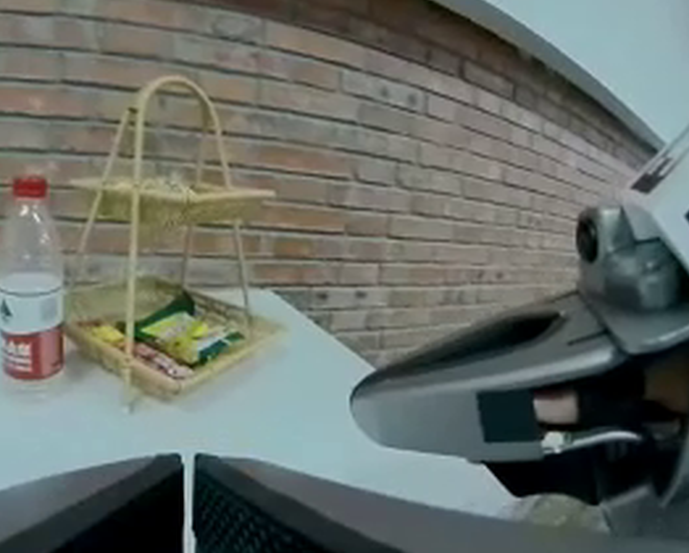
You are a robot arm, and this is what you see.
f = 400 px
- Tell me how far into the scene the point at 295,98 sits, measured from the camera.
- ~73.7 centimetres.
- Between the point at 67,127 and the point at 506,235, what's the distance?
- ~121.2 centimetres.
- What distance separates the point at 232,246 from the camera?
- ~74.7 centimetres.
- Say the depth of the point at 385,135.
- ~89.1 centimetres.
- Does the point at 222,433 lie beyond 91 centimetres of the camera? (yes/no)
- No.
